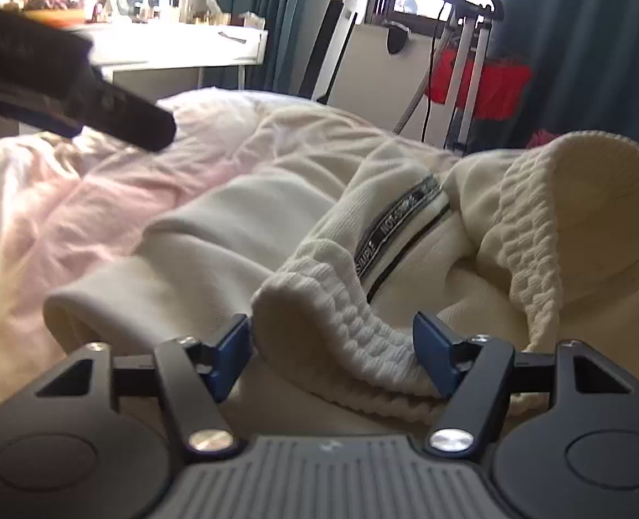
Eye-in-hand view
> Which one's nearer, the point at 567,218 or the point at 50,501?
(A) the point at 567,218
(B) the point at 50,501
B
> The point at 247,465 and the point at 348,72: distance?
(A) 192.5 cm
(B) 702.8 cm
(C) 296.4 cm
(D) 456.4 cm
A
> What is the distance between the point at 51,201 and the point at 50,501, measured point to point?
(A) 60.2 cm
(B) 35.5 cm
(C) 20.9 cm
B
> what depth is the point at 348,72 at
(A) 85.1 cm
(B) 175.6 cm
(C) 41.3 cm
B
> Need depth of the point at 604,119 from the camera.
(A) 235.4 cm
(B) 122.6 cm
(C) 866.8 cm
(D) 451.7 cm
B
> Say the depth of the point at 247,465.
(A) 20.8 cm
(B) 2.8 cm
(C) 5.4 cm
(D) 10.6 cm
C
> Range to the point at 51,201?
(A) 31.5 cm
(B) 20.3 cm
A
